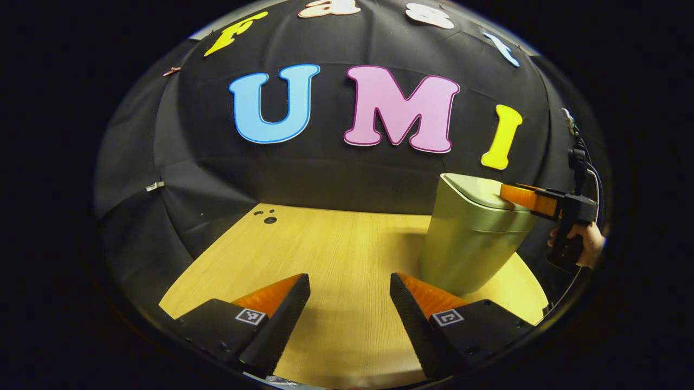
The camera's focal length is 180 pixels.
> From the camera, how far is the spot at pixel <281, 251>?
478 mm
> From the camera, how far is the spot at pixel <426, 294>?
100 mm
> From the camera, how far is the pale green plastic bin seen at <468, 243>?
233 mm
> From the camera, how far is the smooth light wooden table seen at <336, 243>?
529 mm
> From the camera, how far is the spot at pixel <337, 248>?
508 mm
